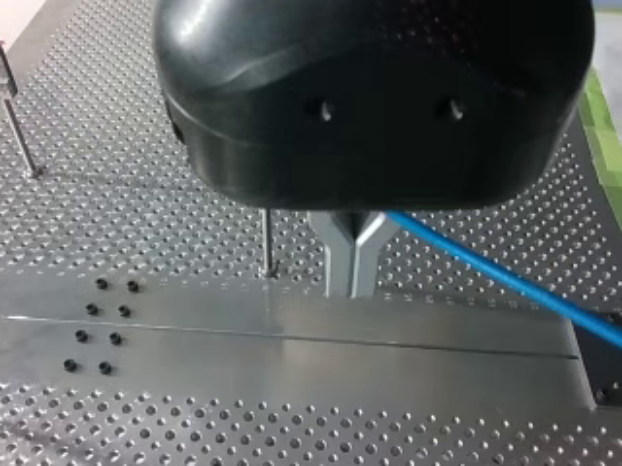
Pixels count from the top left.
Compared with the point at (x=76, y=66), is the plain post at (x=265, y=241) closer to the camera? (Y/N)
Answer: Y
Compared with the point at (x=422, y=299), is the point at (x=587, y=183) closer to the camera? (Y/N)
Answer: N
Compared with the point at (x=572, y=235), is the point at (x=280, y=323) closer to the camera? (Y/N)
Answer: Y
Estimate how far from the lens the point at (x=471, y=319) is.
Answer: 56 cm
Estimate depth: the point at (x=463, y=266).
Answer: 60 cm
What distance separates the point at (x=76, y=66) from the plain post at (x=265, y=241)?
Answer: 46 cm
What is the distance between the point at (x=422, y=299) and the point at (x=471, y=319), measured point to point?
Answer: 5 cm
